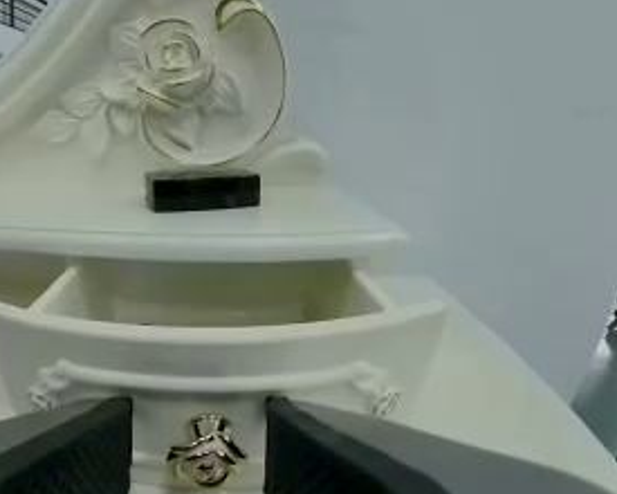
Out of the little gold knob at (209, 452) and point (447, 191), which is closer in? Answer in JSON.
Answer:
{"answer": "little gold knob at (209, 452)"}
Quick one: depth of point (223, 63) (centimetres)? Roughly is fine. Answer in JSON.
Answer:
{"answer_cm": 22}
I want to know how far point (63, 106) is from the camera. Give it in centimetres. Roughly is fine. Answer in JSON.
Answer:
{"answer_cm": 21}
